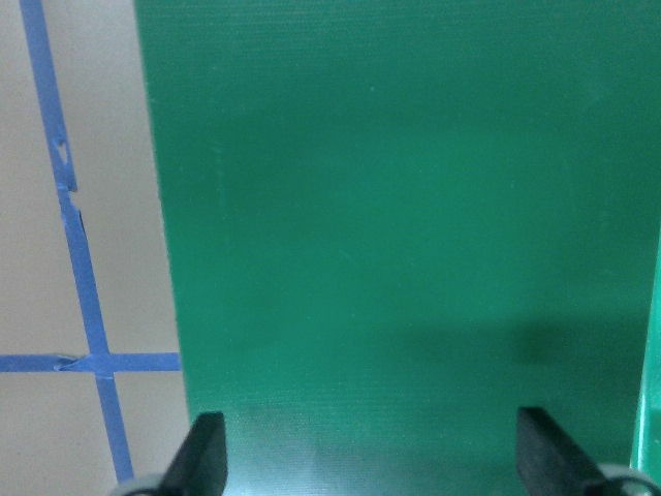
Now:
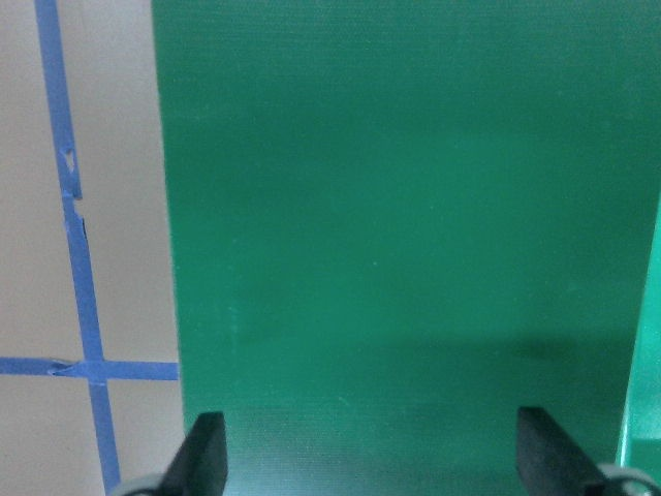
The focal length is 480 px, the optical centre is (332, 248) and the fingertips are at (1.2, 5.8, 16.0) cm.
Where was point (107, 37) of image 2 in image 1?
[93, 22]
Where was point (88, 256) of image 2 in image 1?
[87, 249]
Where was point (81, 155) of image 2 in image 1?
[73, 147]
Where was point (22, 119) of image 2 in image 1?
[12, 112]
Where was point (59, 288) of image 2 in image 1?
[60, 283]
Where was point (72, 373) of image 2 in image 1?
[79, 368]
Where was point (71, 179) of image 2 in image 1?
[66, 171]
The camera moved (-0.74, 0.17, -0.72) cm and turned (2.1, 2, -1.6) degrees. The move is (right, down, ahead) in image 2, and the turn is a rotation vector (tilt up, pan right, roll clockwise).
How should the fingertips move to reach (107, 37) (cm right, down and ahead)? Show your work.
In image 1: (93, 22)
Lens distortion: small
Corrected for the turn = (93, 22) rotated by (-2.1, -2, 1.6) degrees = (82, 33)
Parallax in x = 82 - 107 = -25 px
Pixels from centre = 82 - 332 = -250 px
Depth = (focal length * move right - pixels from centre * move ahead) / parallax = (480 * (-0.74) - (-250) * (-0.72)) / (-25) = (-355.2 - 180) / (-25) = -535.2 / (-25) = 21.4 cm
Right of the camera = (x - centre x) * depth / focal length = (107 - 332) * 21.4 / 480 = -10.0 cm
Down from the camera = (y - centre y) * depth / focal length = (37 - 248) * 21.4 / 480 = -9.4 cm
Offset = (right, down, depth) - fingertips = (-10.0, -9.4, 21.4) - (1.2, 5.8, 16.0) = (-11.2, -15.2, 5.4) cm
Would closing now pinch that exact spot? no
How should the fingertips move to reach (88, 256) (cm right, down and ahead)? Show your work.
In image 1: (87, 249)
Lens distortion: small
Corrected for the turn = (87, 249) rotated by (-2.1, -2, 1.6) degrees = (65, 260)
Parallax in x = 65 - 88 = -23 px
Pixels from centre = 65 - 332 = -267 px
Depth = (focal length * move right - pixels from centre * move ahead) / parallax = (480 * (-0.74) - (-267) * (-0.72)) / (-23) = (-355.2 - 192.24) / (-23) = -547.44 / (-23) = 23.8 cm
Right of the camera = (x - centre x) * depth / focal length = (88 - 332) * 23.8 / 480 = -12.1 cm
Down from the camera = (y - centre y) * depth / focal length = (256 - 248) * 23.8 / 480 = 0.4 cm
Offset = (right, down, depth) - fingertips = (-12.1, 0.4, 23.8) - (1.2, 5.8, 16.0) = (-13.3, -5.4, 7.8) cm
Would closing now pinch that exact spot? no
